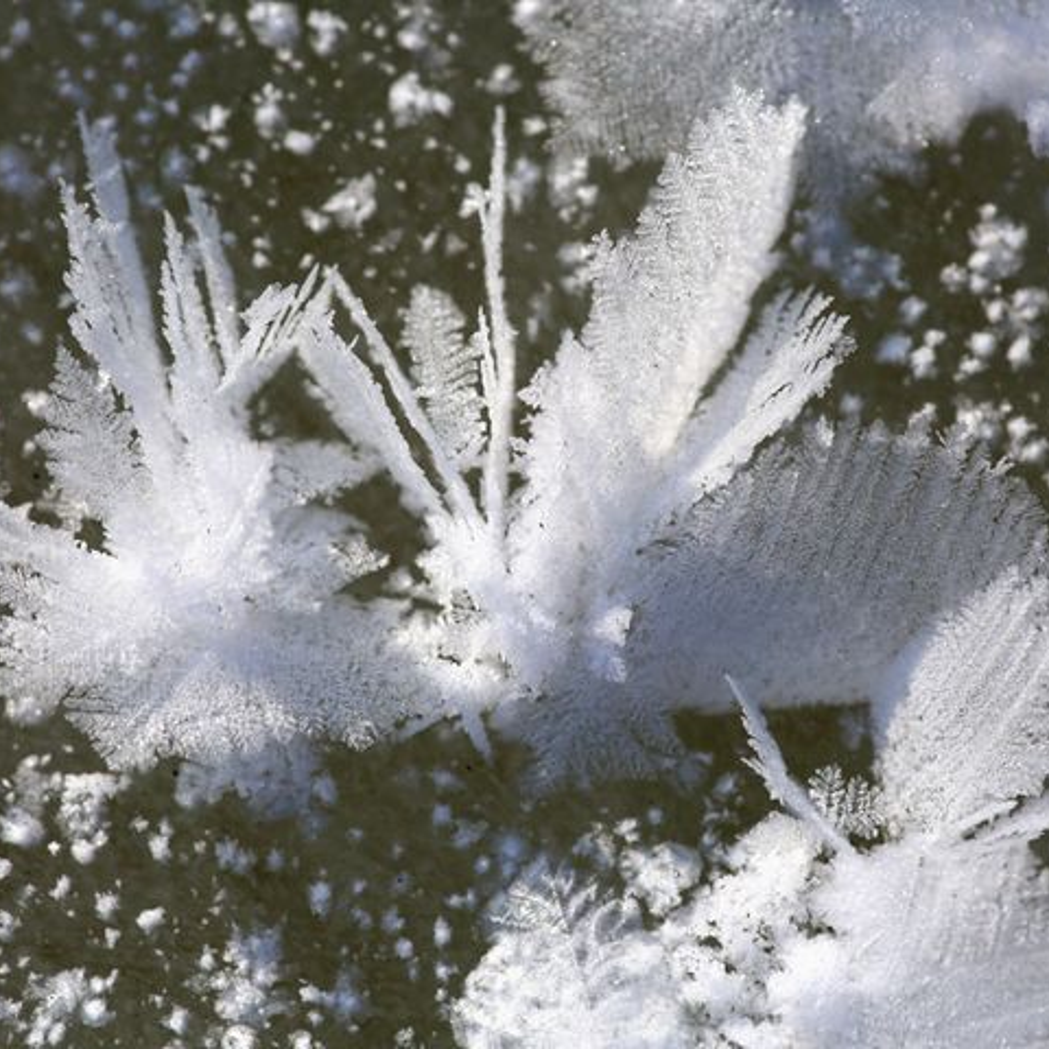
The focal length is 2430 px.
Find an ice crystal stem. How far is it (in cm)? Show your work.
Location: (499, 348)
Edge pixels: (499, 108), (499, 562)
Size in pixels = 562 - 108 = 454 px
Real size ≈ 2.8 cm
Depth = focal length · real size / size in pixels = 2430 · 2.8 / 454 = 15.0 cm
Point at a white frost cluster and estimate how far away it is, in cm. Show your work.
Location: (173, 521)
Edge pixels: (90, 132), (226, 761)
Size in pixels = √((226 - 90)² + (761 - 132)²) = 644 px
Real size ≈ 3.9 cm
Depth = focal length · real size / size in pixels = 2430 · 3.9 / 644 = 14.7 cm
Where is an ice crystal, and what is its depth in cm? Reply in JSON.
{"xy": [680, 484], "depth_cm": 14.6}
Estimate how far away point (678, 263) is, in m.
0.147
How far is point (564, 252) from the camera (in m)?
0.151
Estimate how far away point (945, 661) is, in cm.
14.6
